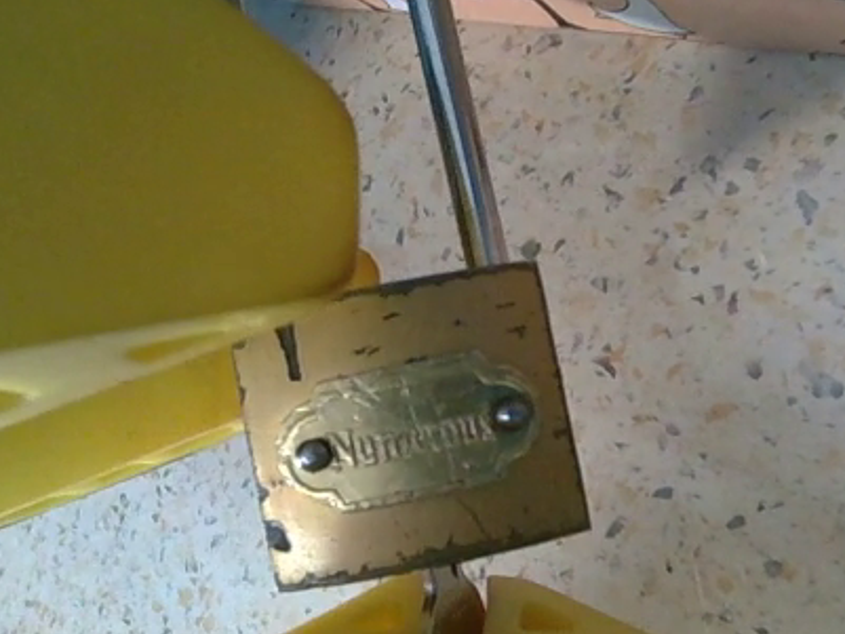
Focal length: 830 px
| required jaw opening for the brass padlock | 2.8 cm |
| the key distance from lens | 8.4 cm |
